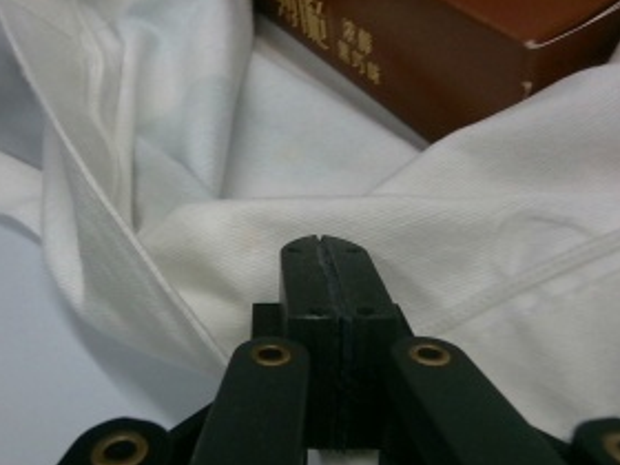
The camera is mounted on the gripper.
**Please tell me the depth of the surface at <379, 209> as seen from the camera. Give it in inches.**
Its depth is about 3.9 inches.

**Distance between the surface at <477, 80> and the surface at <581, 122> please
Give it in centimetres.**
approx 4.4 centimetres

